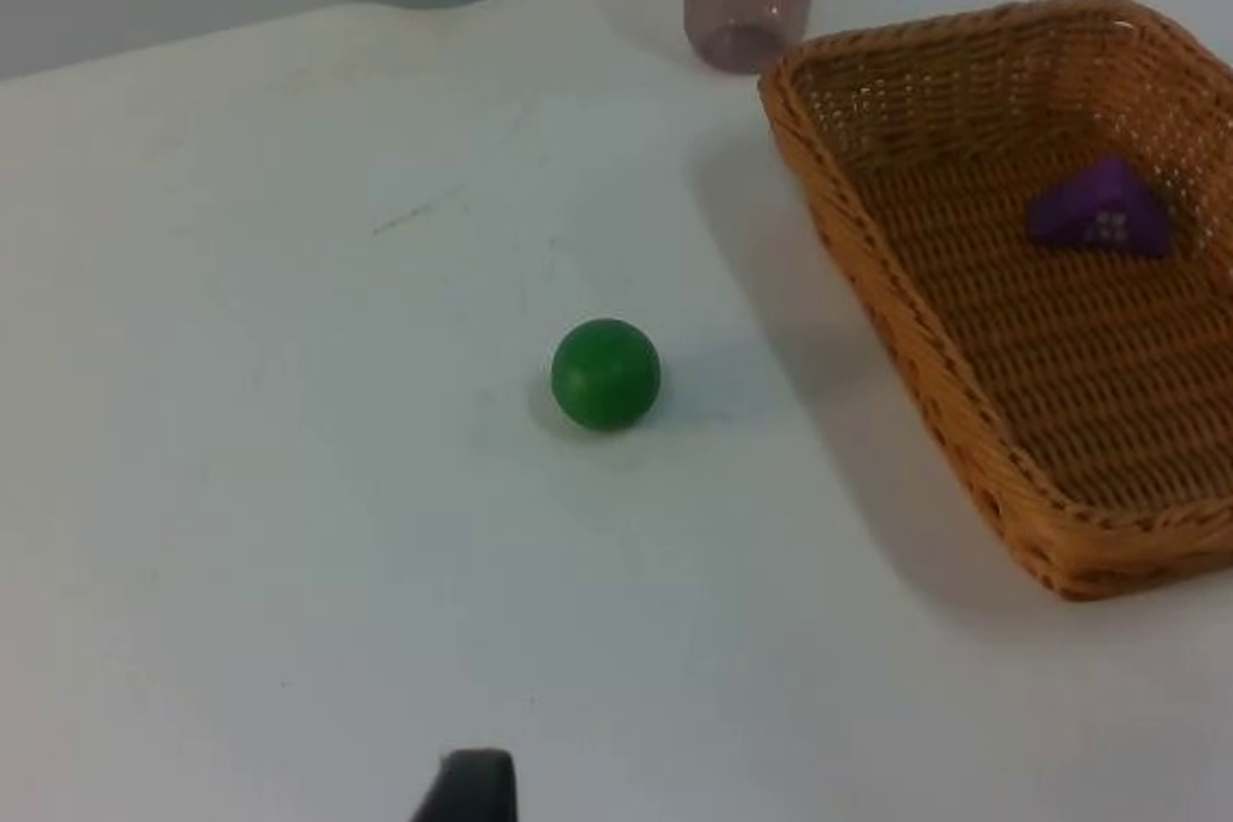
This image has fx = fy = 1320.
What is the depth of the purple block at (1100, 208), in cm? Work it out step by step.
Physical size ≈ 4.0 cm
Endpoints: (1096, 248), (1106, 157)
Size in pixels = sqrt((1106 - 1096)^2 + (248 - 157)^2) = 92 px
Depth = focal length * physical size / size in pixels = 1320 * 4.0 / 92 = 57.4 cm
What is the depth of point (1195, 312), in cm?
56.7
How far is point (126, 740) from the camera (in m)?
0.45
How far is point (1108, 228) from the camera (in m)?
0.58
